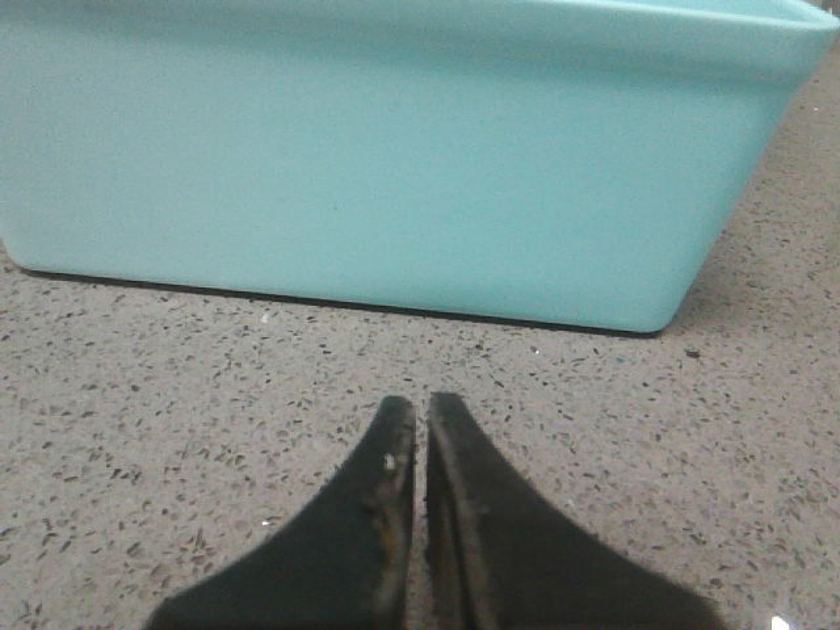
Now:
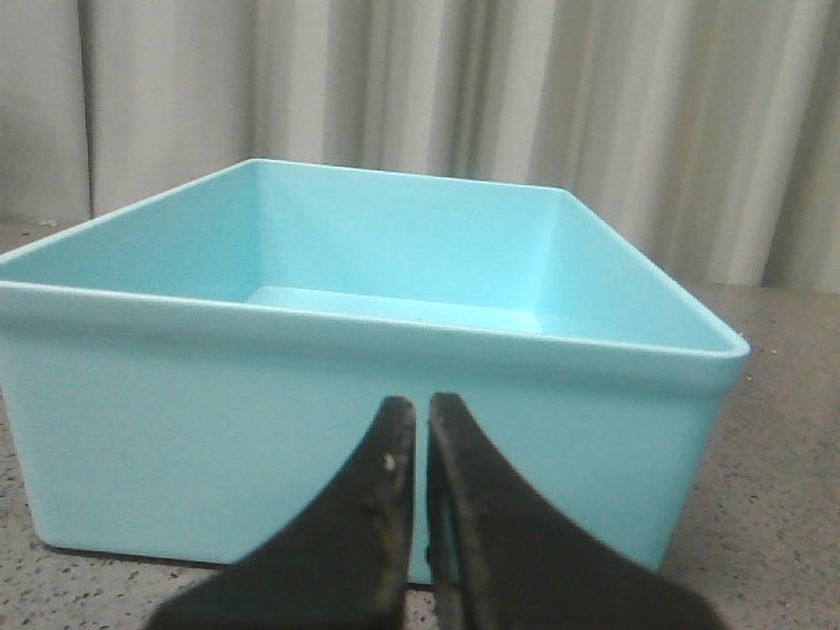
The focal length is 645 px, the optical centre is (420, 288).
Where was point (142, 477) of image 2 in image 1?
[111, 189]
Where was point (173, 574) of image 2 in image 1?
[163, 298]
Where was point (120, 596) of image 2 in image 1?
[105, 316]
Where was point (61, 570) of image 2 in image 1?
[40, 292]
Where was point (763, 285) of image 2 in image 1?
hidden
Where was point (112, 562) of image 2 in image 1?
[95, 285]
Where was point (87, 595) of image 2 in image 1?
[70, 315]
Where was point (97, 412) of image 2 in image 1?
[44, 108]
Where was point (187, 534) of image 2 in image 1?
[171, 256]
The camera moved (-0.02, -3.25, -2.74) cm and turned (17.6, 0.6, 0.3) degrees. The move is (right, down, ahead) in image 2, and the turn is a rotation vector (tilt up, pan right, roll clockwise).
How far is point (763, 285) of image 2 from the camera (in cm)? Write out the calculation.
In image 1: hidden, so can't triangulate
Depth ≈ 70.5 cm
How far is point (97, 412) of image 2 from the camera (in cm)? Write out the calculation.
In image 1: (44, 108)
Lens distortion: small
With the camera's turn undone = (44, 108) rotated by (-17.6, -0.6, -0.3) degrees = (48, 312)
Disparity in y = 312 - 412 = -100 px
Pixels from centre = 312 - 288 = 24 px
Depth = (focal length × move down - pixels from centre × move ahead) / disparity = (645 × (-3.25) - 24 × (-2.74)) / (-100) = (-2096.25 - (-65.76)) / (-100) = -2030.49 / (-100) = 20.3 cm
